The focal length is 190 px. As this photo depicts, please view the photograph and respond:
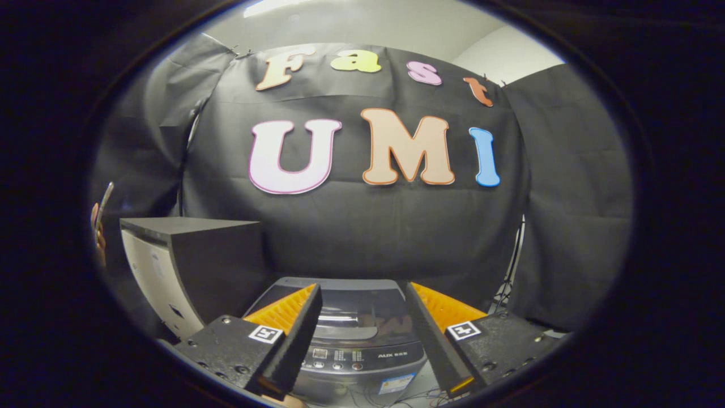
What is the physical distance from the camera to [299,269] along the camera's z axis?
52.0 cm

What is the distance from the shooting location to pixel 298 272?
522mm

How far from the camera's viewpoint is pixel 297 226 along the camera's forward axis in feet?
1.66

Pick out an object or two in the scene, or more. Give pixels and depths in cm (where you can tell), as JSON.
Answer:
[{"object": "dark cabinet", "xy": [198, 266]}, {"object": "grey top-loading washing machine", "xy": [359, 340], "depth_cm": 26.3}]

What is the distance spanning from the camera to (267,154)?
48.3cm

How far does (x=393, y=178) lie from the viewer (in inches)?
21.66

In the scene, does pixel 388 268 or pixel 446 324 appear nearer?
pixel 446 324

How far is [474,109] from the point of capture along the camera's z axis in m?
0.63

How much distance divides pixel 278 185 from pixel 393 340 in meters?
0.53

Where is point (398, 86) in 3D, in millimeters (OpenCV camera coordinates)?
(121, -554, 558)

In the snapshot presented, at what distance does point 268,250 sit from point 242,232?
0.16m

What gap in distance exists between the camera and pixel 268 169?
48.3 cm

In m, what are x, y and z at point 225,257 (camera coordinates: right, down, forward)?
(-0.276, 0.103, 0.272)

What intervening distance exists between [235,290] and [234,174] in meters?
0.39

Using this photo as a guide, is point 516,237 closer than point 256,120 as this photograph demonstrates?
No

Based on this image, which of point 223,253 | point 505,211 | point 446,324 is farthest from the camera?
point 505,211

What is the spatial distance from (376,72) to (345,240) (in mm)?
750

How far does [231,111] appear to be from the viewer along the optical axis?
1.419 ft
